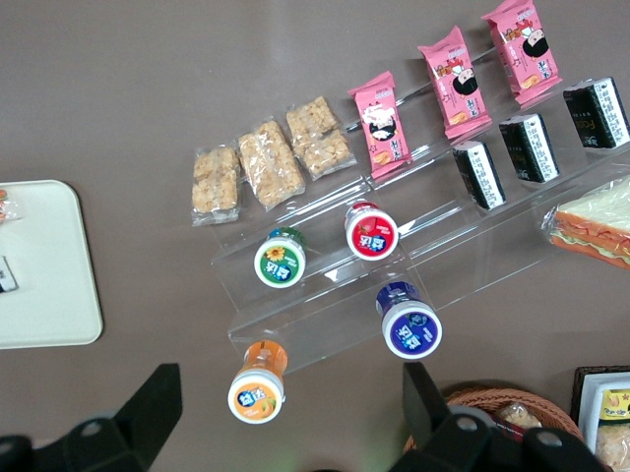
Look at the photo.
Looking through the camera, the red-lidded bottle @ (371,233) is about 40.6 centimeters away.
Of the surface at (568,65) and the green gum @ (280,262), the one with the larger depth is the surface at (568,65).
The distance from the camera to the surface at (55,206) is 57.3 centimeters.
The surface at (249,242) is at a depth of 57.6 centimeters.
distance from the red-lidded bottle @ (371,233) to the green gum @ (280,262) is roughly 10.3 centimeters
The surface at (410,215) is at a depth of 56.9 centimeters.
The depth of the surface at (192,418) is 64.8 centimeters.
